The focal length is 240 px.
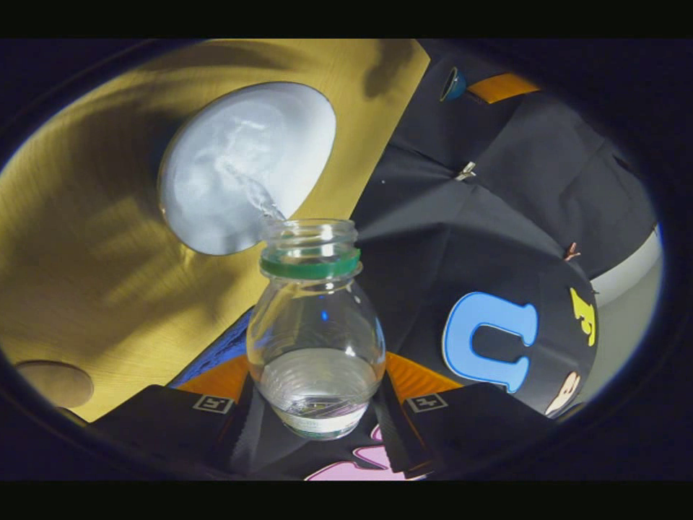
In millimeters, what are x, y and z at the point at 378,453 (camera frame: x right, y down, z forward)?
(82, 396, 293)

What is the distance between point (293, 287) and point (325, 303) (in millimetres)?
14

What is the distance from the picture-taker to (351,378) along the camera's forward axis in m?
0.089

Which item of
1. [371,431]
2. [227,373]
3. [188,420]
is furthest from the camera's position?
[371,431]

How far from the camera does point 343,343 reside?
0.290 feet

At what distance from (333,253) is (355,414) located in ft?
0.301

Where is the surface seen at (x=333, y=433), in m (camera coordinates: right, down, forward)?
(-0.003, 0.111, 0.101)

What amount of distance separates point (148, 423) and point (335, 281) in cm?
9.6

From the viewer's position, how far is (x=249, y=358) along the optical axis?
3.65 inches

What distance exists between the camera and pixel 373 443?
31.0 cm

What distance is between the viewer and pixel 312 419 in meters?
0.087

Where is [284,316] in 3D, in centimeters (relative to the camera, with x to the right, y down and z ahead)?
(-2.4, 2.5, 8.8)

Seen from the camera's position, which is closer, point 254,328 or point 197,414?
point 197,414

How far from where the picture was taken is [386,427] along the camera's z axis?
7.9 cm

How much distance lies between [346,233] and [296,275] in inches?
1.03

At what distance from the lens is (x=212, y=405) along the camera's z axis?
63 millimetres

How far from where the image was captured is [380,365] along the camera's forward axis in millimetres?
99

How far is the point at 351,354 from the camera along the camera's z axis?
0.292 feet

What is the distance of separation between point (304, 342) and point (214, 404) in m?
0.048

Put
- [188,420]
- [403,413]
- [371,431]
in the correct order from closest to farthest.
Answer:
[188,420]
[403,413]
[371,431]

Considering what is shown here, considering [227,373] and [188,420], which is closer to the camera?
[188,420]

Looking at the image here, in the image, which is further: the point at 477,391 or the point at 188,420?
the point at 477,391

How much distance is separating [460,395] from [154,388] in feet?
0.435
